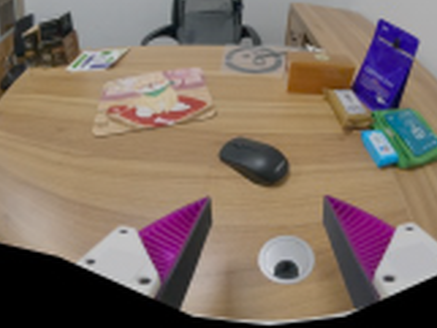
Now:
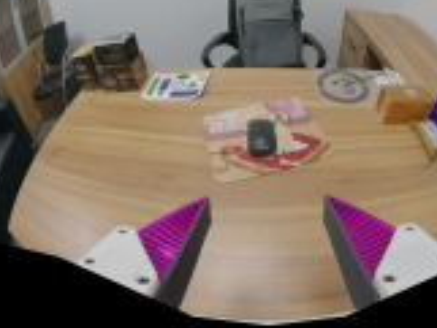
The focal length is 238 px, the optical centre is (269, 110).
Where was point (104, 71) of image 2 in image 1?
[43, 47]
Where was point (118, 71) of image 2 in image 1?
[53, 47]
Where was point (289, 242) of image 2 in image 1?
[136, 199]
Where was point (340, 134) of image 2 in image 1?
[232, 99]
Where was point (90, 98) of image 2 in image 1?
[32, 73]
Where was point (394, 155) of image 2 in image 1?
[294, 123]
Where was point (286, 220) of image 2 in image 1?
[141, 176]
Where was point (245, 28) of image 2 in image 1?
[185, 19]
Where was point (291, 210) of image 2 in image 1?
[150, 166]
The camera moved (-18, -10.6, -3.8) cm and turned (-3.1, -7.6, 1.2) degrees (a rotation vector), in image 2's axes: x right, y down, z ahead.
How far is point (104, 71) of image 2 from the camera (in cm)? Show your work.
In image 1: (43, 47)
Lens distortion: too large to triangulate
Estimated depth ≈ 60.6 cm
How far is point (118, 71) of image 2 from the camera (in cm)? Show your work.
In image 1: (53, 47)
Lens distortion: too large to triangulate
Estimated depth ≈ 61.4 cm
